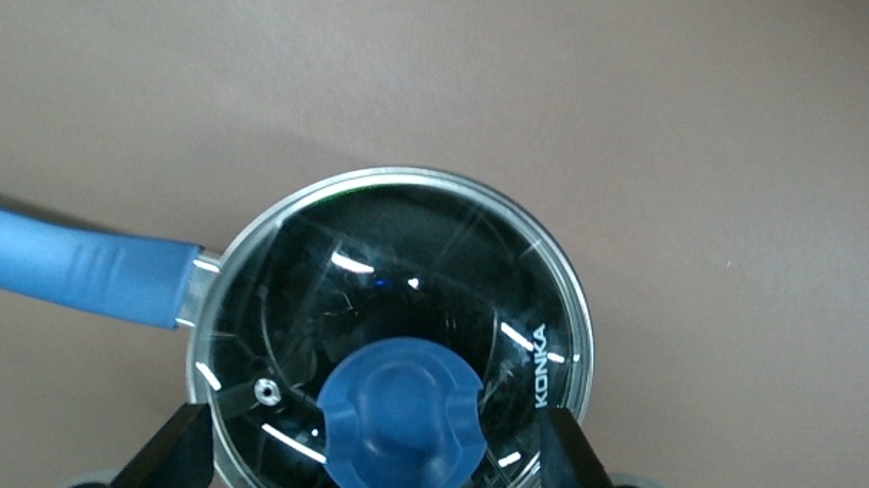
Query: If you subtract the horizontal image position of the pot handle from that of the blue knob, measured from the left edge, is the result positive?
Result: yes
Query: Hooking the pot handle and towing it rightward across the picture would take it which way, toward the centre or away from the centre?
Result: toward the centre
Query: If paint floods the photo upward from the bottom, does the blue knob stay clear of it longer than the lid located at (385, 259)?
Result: no
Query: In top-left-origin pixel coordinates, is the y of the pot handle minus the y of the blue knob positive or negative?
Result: negative
